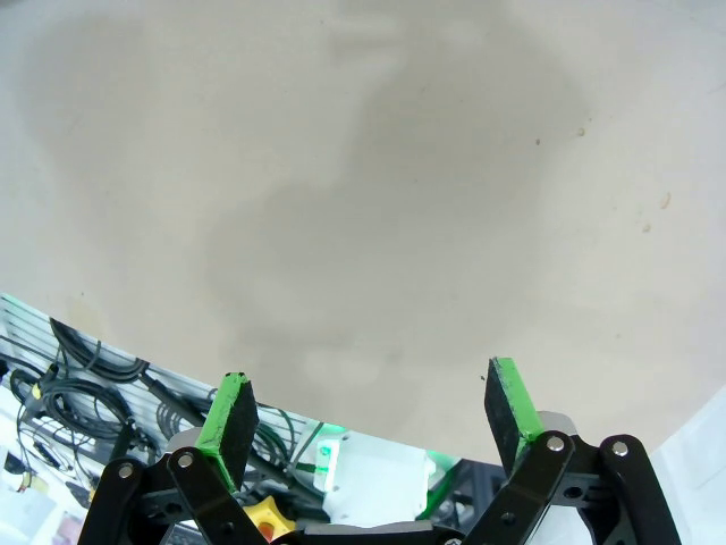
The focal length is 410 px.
Is the surface at (87, 353) farther from the camera than the surface at (594, 248), or is it the other way around?
Answer:
the surface at (87, 353)
Is the surface at (571, 51) farther from the camera than the surface at (18, 327), or is it the other way around?
Answer:
the surface at (18, 327)
Is the surface at (618, 478) farther from the camera than the surface at (681, 311), or is it the other way around?
Answer:
the surface at (681, 311)
Checking: how far is the surface at (137, 509) from my camera right now (mm)?
Answer:
approx. 79 millimetres
How much distance lies between the surface at (681, 311) and the surface at (137, 509), point to point (mm)?
Answer:
approx. 345 millimetres
